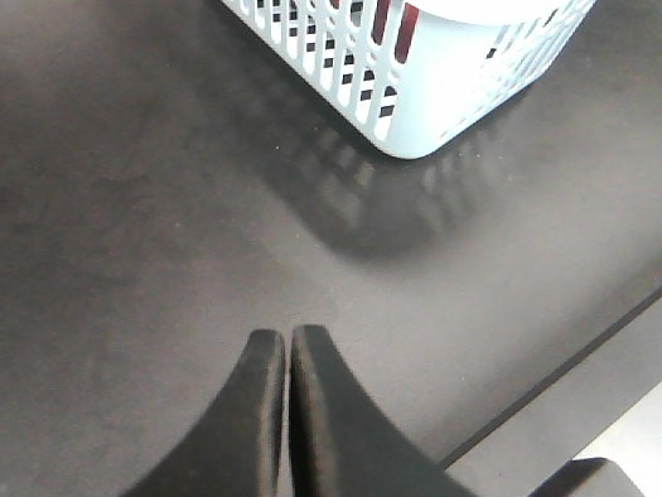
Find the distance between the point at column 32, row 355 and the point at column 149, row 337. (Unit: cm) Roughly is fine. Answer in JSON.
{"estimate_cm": 6}
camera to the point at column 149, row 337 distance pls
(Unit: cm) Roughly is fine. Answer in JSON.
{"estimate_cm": 32}
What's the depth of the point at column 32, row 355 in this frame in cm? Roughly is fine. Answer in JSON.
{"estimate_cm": 31}
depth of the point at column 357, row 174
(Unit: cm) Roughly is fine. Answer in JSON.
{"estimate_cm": 39}
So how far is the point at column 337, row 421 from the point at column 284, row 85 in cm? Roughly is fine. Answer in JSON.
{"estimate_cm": 36}
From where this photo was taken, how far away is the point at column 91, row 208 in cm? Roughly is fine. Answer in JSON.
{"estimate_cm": 35}
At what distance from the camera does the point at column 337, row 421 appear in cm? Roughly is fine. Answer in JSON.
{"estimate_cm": 8}
